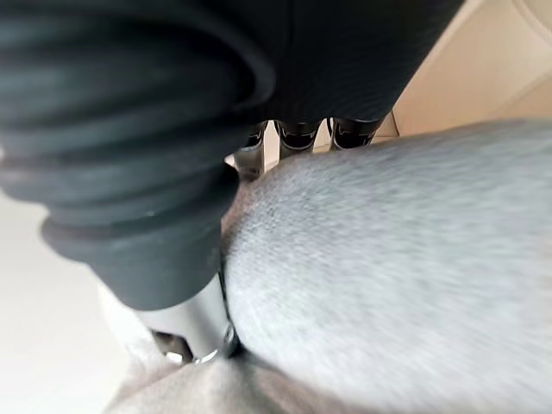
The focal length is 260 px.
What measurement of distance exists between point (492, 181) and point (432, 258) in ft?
0.069

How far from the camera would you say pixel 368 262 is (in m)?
0.068

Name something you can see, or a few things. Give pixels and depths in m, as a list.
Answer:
- cushion [389, 258]: 0.065 m

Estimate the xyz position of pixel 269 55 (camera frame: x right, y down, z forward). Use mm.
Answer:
(0, -35, 56)

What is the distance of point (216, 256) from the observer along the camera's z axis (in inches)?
2.98

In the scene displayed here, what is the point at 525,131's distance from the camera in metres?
0.058

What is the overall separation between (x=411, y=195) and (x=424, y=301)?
0.025 metres

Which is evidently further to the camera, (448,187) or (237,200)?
(237,200)

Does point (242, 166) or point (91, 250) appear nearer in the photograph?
point (91, 250)

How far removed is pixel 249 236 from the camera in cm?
8.2

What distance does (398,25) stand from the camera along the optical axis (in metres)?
0.055

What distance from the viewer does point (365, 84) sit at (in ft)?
0.227

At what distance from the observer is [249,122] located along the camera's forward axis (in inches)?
2.48

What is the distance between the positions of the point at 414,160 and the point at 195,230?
5.7 cm

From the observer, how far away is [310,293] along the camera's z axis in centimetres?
7.4

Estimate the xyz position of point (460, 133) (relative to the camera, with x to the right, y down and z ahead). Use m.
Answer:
(0.048, -0.021, 0.065)

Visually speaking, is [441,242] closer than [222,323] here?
Yes

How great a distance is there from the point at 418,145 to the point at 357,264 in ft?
0.115
